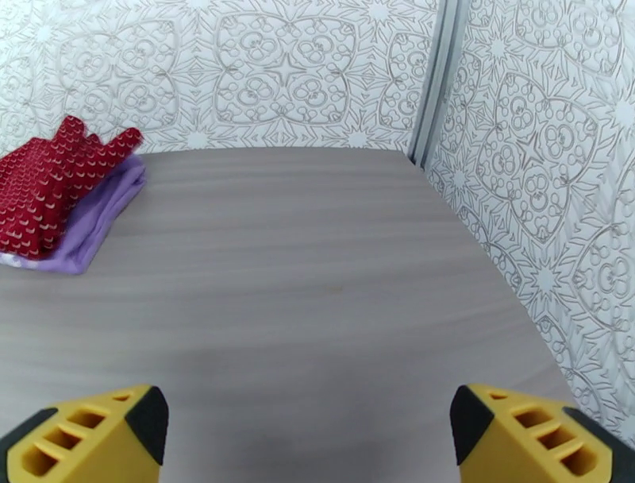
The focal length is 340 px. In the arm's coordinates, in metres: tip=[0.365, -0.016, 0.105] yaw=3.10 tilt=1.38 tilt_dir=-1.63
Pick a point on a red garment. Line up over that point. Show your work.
Red garment: pixel (51, 190)
Spot straight below the gripper: (306, 474)
Offset right in the image ~ -0.226 m
Offset up in the image ~ 0.153 m
Image right, in the arm's axes = (cos(yaw), sin(yaw)) = (cos(3.10), sin(3.10)) = (-0.999, 0.042)
Image up, in the arm's axes = (-sin(yaw), cos(yaw)) = (-0.042, -0.999)
Move = offset right * image right + offset up * image up = -0.226 * (-0.999, 0.042) + 0.153 * (-0.042, -0.999) = (0.219, -0.162) m
Goal = tip + move = (0.365, -0.016) + (0.219, -0.162) = (0.584, -0.178) m
Distance to move = sqrt(0.219**2 + (-0.162)**2) = 0.272 m
Lined up before the move (within 0.02 m)? 0.272 >= 0.02, so no
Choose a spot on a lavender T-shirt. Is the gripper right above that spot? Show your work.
Lavender T-shirt: pixel (99, 214)
Spot straight below the gripper: (306, 474)
Offset right in the image ~ -0.209 m
Offset up in the image ~ 0.194 m
Image right, in the arm's axes = (cos(yaw), sin(yaw)) = (cos(3.10), sin(3.10)) = (-0.999, 0.042)
Image up, in the arm's axes = (-sin(yaw), cos(yaw)) = (-0.042, -0.999)
Move = offset right * image right + offset up * image up = -0.209 * (-0.999, 0.042) + 0.194 * (-0.042, -0.999) = (0.201, -0.203) m
Goal = tip + move = (0.365, -0.016) + (0.201, -0.203) = (0.566, -0.219) m
Distance to move = sqrt(0.201**2 + (-0.203)**2) = 0.286 m
Lined up (within 0.02 m)? 0.286 >= 0.02, so no
